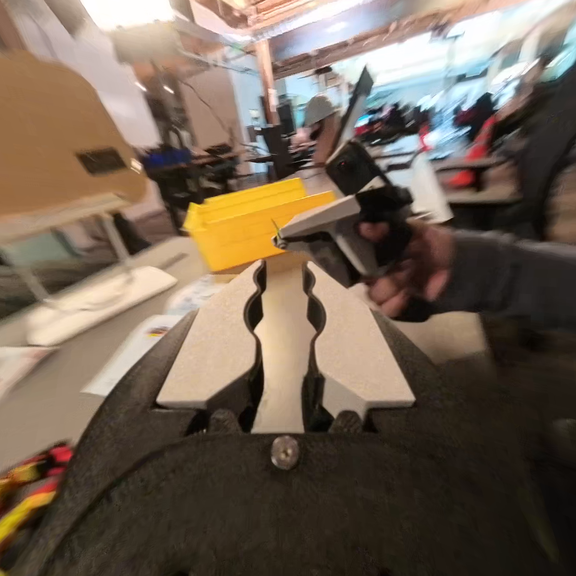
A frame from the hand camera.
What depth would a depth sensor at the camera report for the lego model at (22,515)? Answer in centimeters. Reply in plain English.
Its depth is about 15.8 cm.
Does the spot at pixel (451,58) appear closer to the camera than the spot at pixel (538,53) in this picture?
No
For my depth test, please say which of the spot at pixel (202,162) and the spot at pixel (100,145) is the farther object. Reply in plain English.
the spot at pixel (202,162)
